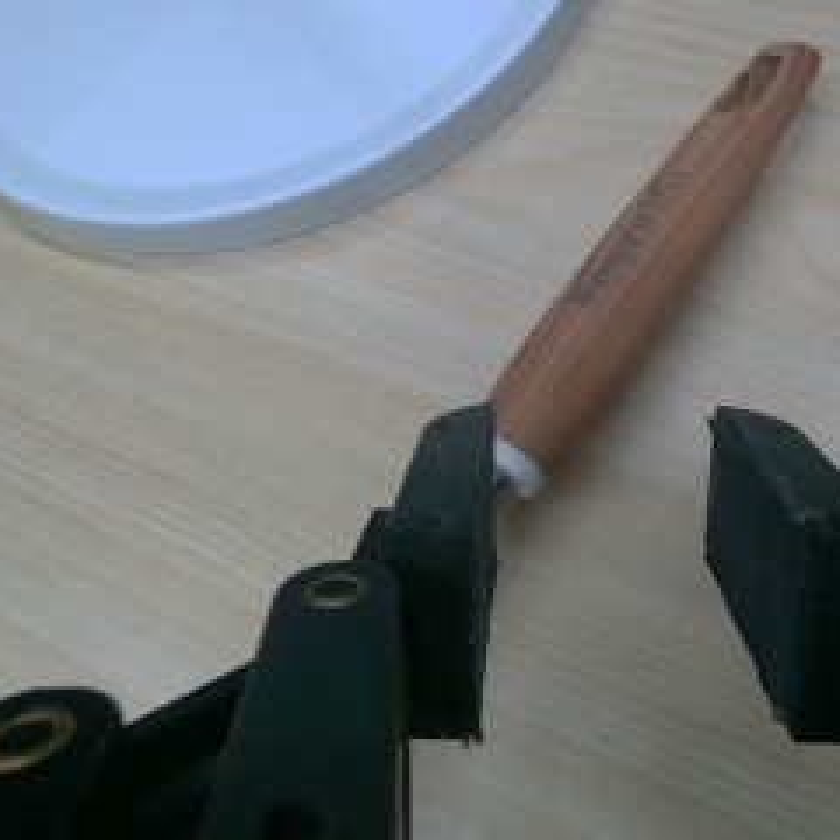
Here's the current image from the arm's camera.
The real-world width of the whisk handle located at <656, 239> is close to 19 mm.
